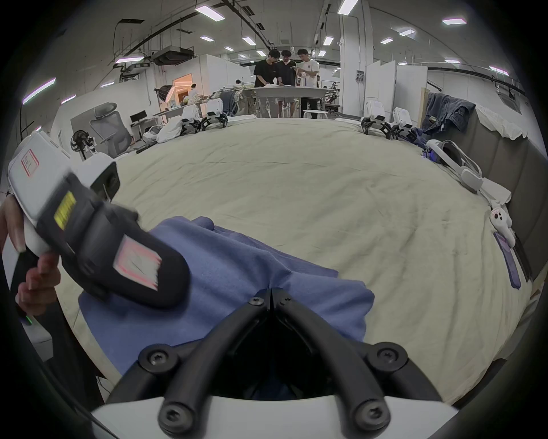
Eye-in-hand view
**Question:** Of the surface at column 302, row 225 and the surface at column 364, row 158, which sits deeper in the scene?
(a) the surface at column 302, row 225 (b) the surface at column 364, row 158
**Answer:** b

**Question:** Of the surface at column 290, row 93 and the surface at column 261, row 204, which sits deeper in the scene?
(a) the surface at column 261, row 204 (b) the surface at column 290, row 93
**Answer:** b

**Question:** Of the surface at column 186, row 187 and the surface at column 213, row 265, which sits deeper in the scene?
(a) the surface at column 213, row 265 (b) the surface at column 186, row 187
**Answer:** b

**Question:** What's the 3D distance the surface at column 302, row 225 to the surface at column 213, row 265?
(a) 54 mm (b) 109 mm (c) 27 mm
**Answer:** b

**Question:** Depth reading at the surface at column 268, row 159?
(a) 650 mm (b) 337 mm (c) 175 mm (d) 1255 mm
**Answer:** b

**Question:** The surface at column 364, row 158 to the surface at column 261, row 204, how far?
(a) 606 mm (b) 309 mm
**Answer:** b

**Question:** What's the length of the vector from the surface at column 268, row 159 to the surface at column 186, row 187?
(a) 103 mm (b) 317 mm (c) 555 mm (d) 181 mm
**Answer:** d

